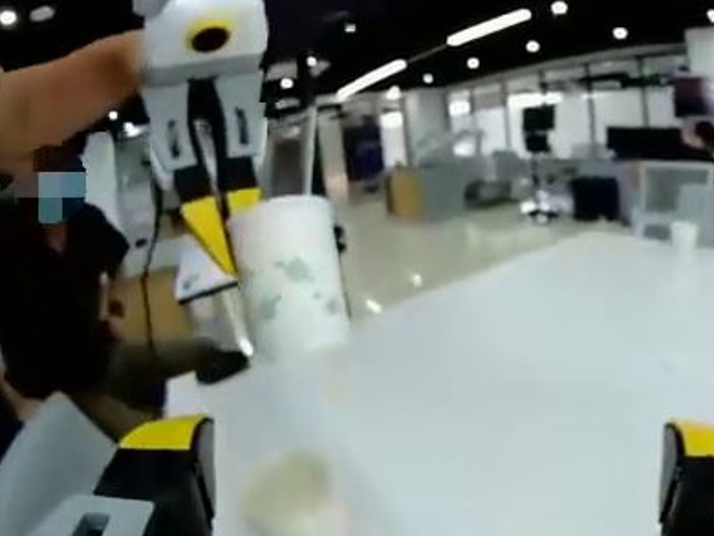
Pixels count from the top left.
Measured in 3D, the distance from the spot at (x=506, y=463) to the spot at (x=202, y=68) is 41.2 centimeters.
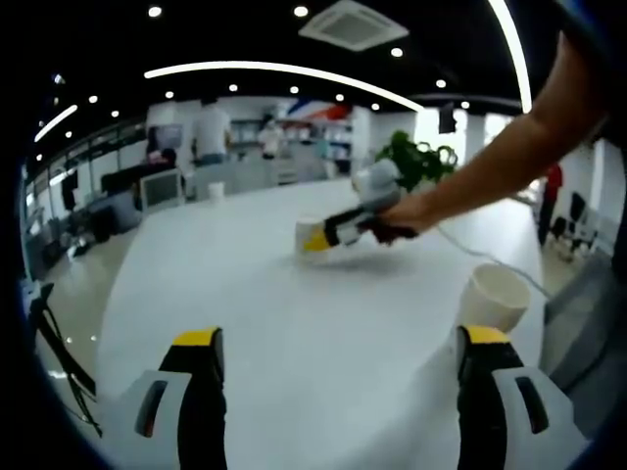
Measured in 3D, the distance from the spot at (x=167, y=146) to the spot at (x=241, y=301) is 287.8 centimeters.
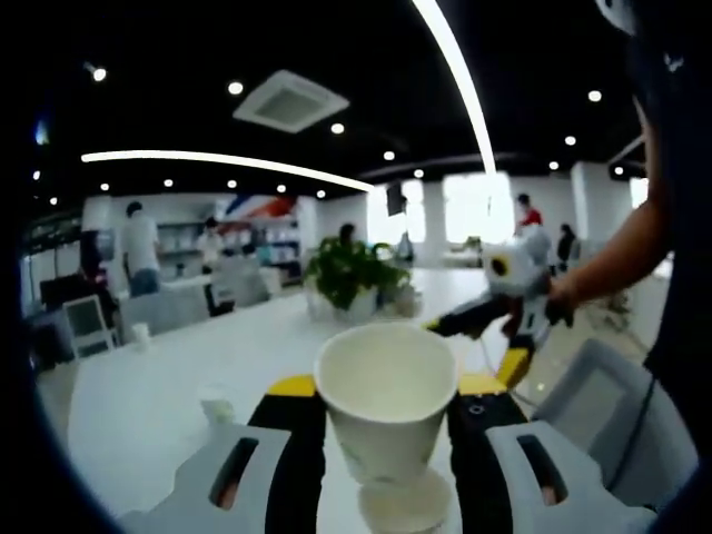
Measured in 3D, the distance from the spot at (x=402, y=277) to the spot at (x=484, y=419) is 79.6 centimeters.
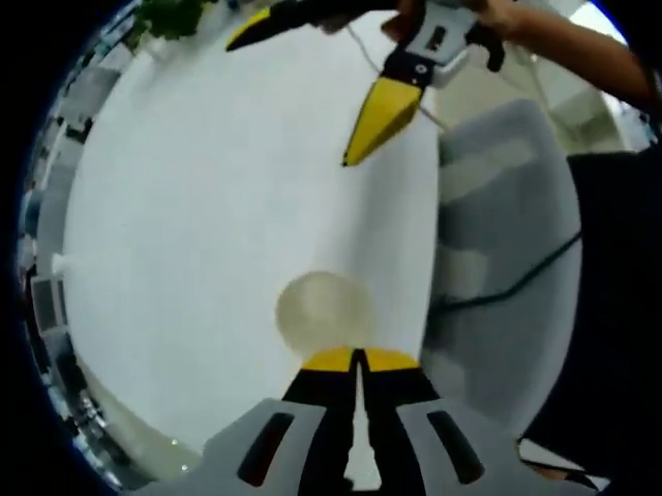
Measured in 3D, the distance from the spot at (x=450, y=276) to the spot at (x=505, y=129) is 21.8 centimeters.
